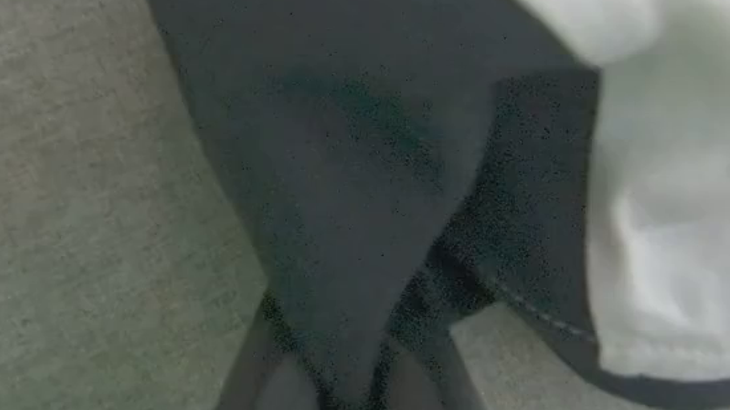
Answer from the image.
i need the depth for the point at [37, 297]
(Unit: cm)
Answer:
I'd say 10.8cm.
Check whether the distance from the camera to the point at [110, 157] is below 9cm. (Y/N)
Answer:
N
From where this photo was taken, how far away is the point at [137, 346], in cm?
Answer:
11.4cm.
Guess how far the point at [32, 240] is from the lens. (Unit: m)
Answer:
Somewhere near 0.108m.
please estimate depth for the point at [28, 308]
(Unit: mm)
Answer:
It's 108mm away.
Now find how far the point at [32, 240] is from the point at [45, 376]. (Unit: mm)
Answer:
About 23mm.
